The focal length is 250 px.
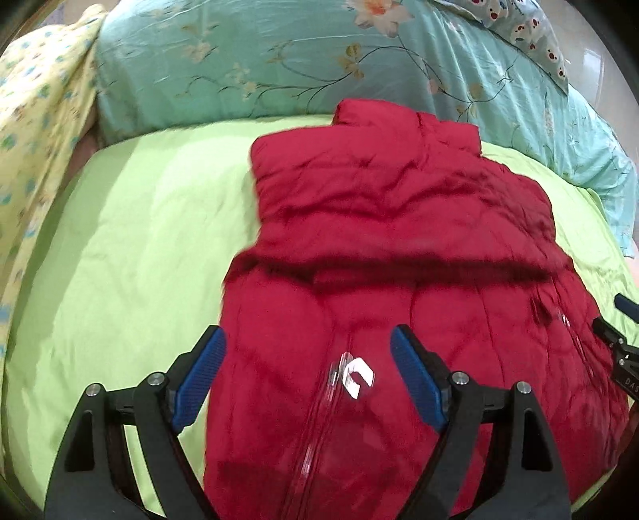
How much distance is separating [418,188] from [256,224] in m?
0.175

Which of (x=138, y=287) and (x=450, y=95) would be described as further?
(x=450, y=95)

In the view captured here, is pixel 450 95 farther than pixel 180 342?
Yes

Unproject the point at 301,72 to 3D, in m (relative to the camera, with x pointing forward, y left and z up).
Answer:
(0.322, 0.011, 0.314)

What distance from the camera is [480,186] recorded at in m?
0.205

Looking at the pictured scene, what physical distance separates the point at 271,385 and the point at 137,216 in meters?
0.284

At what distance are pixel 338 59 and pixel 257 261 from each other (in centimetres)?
35.5

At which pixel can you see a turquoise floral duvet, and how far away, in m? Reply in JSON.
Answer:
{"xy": [280, 64], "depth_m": 0.308}

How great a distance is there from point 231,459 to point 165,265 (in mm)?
203

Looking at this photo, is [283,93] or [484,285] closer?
[484,285]

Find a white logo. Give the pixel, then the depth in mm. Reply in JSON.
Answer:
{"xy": [358, 374], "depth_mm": 154}

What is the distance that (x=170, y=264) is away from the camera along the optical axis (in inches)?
9.34

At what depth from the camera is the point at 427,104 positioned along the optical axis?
358 millimetres

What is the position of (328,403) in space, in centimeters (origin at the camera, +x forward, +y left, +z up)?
(14.4, -1.4, -9.3)

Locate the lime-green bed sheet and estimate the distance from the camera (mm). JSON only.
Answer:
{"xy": [140, 248], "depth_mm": 248}

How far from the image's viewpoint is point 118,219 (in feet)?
0.890

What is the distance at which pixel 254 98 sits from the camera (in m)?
0.360

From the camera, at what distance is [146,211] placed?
278 mm

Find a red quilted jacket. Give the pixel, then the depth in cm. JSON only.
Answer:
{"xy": [399, 240], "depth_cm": 18.2}

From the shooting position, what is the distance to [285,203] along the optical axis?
208 mm

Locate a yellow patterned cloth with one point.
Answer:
(36, 132)

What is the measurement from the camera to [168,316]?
20.4 centimetres
